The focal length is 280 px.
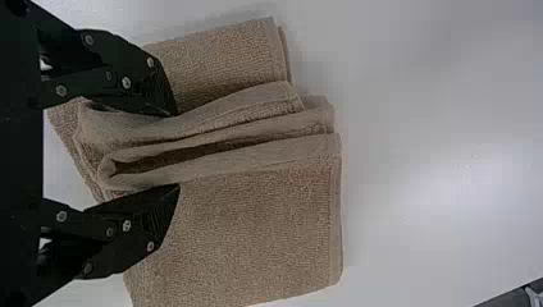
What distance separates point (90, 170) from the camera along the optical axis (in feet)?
0.66

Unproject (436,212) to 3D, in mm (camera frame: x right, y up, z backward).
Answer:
(163, -62, -281)

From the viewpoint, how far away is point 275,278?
0.23 meters

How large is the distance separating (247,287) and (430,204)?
0.20 meters

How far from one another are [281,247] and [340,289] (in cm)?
11.1

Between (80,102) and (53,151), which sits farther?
(53,151)

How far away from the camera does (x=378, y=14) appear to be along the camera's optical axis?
22.5cm

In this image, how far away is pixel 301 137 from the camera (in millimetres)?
214

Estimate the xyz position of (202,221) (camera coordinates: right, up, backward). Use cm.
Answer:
(-5.8, -5.5, -22.1)

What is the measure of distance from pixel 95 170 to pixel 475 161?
33.6 centimetres

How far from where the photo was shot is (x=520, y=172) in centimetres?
28.0

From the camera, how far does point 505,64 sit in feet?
0.81

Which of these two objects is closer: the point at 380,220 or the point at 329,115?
the point at 329,115

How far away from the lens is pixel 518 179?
0.28 m

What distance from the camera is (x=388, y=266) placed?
0.29 meters

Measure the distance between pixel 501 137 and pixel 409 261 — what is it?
0.505ft

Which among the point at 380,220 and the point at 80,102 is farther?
the point at 380,220

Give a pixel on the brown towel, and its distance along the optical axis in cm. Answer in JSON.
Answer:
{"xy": [256, 230], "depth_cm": 22.7}
